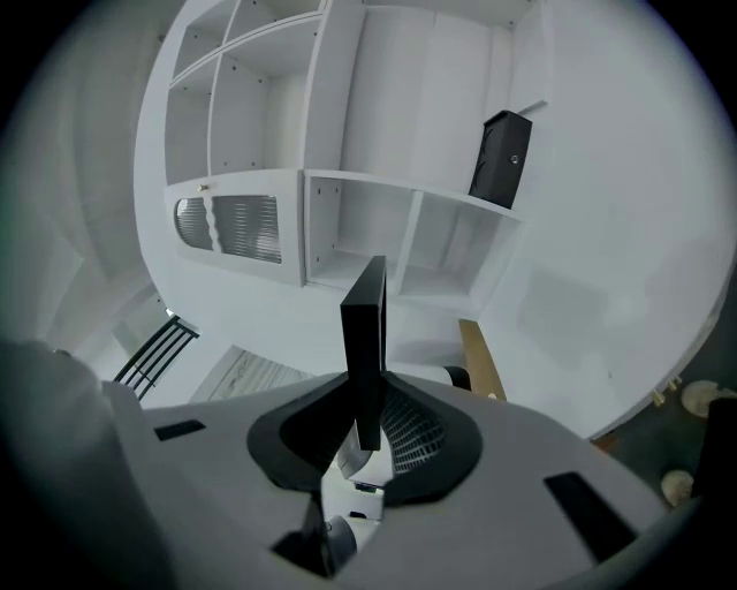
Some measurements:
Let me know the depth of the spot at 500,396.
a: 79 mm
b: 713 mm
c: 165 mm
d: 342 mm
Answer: d
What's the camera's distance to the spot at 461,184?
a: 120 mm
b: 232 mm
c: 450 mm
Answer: c
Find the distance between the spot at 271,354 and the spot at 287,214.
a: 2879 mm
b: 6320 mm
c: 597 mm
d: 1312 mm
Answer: d
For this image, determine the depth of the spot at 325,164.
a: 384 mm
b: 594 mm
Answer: a
